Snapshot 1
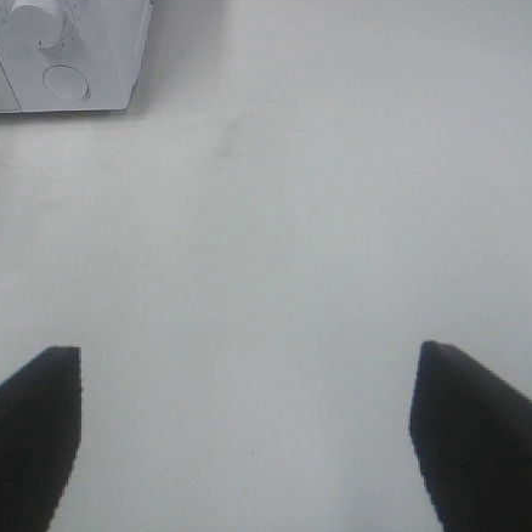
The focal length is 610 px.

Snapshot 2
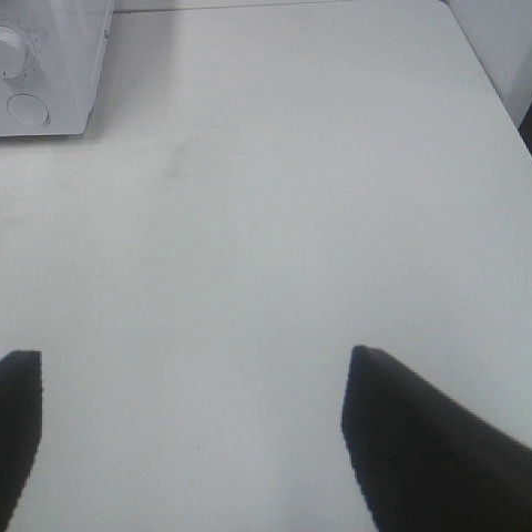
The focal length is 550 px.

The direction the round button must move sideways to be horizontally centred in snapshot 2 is right.
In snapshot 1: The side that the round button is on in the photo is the left.
